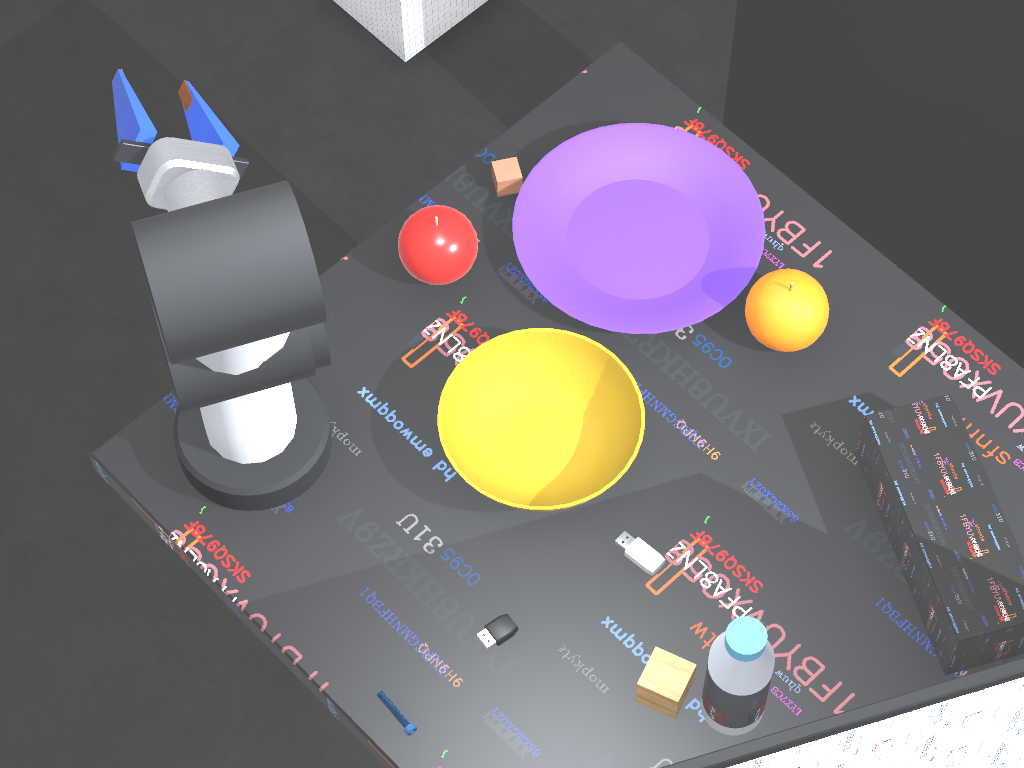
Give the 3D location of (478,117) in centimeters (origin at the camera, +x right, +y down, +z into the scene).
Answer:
(-4.2, -33.2, 290.1)

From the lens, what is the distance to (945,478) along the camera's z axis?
1.81 m

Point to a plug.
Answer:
(498, 631)

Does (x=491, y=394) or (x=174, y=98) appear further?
(x=174, y=98)

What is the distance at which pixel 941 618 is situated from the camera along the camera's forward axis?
177.3 cm

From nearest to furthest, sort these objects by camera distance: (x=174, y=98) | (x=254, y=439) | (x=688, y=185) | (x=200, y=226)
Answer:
(x=200, y=226), (x=254, y=439), (x=688, y=185), (x=174, y=98)

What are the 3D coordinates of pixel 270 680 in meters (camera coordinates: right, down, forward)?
(-0.262, 0.322, 2.530)

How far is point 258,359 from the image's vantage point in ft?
5.53

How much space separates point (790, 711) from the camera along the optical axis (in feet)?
5.87

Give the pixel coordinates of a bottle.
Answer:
(738,677)

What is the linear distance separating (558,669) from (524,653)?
3.0 cm

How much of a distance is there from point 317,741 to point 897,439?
0.90 metres

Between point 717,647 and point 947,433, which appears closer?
point 717,647

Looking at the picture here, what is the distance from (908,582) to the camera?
6.026 ft

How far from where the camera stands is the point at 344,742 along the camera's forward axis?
98.21 inches

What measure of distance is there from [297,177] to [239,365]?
47.49 inches

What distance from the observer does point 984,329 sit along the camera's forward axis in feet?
7.54

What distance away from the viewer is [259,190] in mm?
1504

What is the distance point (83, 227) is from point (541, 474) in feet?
3.65
